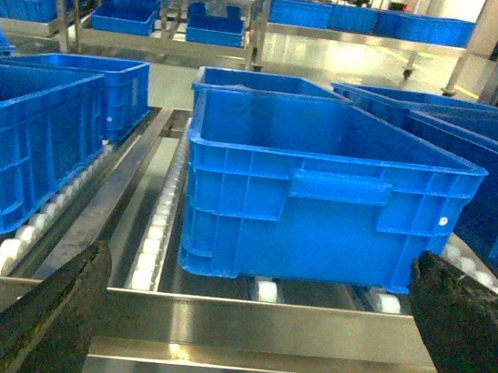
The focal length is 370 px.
Horizontally, the large blue crate at (1, 142) is offset from the gripper to the left.
The approach depth from the fingertips to the large blue crate at (1, 142) is about 311 mm.
